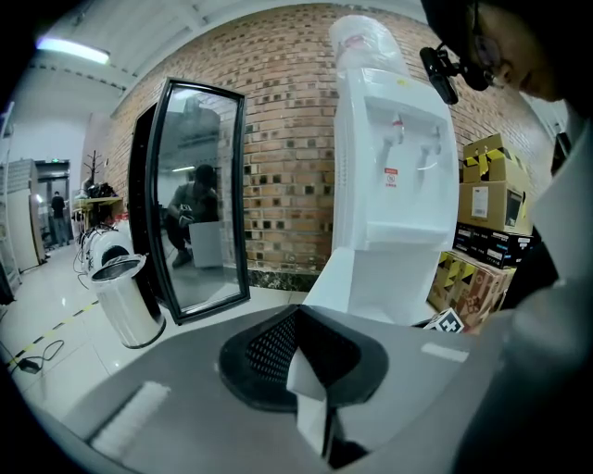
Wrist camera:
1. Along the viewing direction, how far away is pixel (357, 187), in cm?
26.2 centimetres
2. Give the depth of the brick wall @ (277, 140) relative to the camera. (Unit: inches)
25.4 inches
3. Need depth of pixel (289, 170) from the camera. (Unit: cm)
67.1 centimetres
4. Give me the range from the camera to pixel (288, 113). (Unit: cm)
60.3 centimetres
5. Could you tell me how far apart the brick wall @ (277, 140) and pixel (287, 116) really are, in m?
0.150 metres
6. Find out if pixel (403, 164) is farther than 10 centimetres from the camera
yes
